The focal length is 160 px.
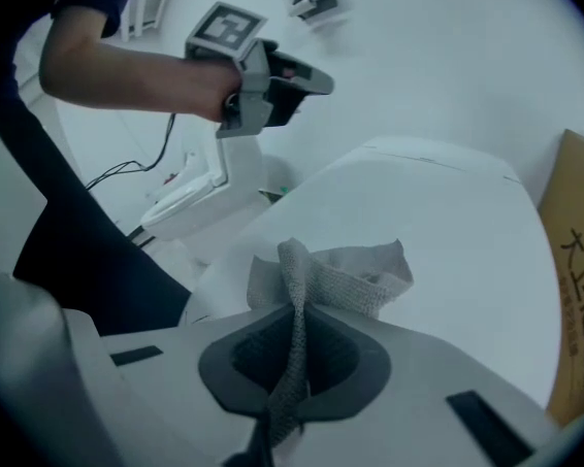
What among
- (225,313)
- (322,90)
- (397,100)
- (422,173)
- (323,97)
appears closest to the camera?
(225,313)

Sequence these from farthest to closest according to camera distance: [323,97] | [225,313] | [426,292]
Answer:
[323,97] → [225,313] → [426,292]

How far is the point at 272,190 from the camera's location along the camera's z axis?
1.307 meters

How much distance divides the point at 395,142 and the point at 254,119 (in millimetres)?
398

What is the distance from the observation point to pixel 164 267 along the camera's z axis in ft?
3.442

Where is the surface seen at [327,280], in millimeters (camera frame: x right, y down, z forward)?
(28, 38, 119)

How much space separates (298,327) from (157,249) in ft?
5.777

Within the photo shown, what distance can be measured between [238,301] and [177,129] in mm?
2034

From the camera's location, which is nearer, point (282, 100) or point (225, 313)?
point (225, 313)

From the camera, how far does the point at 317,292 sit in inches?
4.65

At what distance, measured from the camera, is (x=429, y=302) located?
9.3 cm

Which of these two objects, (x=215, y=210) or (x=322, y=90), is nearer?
(x=322, y=90)

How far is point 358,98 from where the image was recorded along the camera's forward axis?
0.455m

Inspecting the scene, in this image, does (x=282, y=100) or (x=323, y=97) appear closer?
(x=282, y=100)

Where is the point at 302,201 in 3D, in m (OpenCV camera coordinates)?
(0.017, -0.050, 0.238)

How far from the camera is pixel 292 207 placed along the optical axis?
233mm

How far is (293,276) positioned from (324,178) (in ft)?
0.712

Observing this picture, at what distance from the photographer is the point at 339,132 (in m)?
0.607

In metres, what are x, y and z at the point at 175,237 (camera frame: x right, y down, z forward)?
(-0.620, 0.028, 0.734)

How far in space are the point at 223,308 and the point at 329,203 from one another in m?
0.185

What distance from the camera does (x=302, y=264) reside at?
0.125 metres

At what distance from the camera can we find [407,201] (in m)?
0.177

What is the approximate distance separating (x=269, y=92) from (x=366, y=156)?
251 millimetres
